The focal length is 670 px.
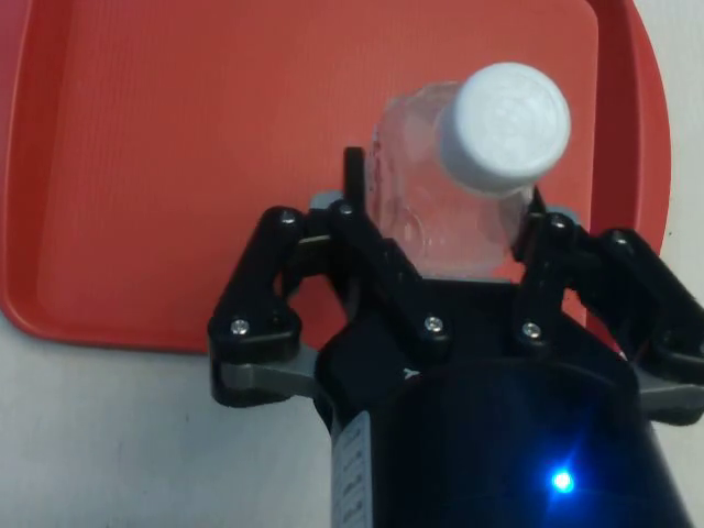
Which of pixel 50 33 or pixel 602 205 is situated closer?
pixel 50 33

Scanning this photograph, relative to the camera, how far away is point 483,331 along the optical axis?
0.459 feet

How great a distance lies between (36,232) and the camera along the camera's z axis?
0.355 m

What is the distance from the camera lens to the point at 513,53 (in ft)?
1.375

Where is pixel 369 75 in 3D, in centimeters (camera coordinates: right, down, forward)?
(0.9, -12.0, 40.1)

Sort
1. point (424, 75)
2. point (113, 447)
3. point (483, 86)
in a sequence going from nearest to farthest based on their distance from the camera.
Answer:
point (483, 86)
point (113, 447)
point (424, 75)

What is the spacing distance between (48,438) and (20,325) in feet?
0.202

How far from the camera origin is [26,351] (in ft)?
1.160

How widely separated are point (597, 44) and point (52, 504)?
1.361 ft

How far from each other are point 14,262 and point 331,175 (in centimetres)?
17.5

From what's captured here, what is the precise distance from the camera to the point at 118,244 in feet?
1.199

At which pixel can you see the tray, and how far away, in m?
(164, 132), 0.376 m

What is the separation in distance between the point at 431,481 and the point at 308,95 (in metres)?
0.322

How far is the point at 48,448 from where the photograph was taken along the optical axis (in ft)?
1.151

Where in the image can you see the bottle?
[463, 210]

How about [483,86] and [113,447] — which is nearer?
[483,86]

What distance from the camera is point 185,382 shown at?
1.201ft

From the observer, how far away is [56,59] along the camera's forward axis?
0.362 meters

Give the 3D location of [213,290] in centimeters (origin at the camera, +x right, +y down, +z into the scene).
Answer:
(-7.8, 0.8, 37.3)
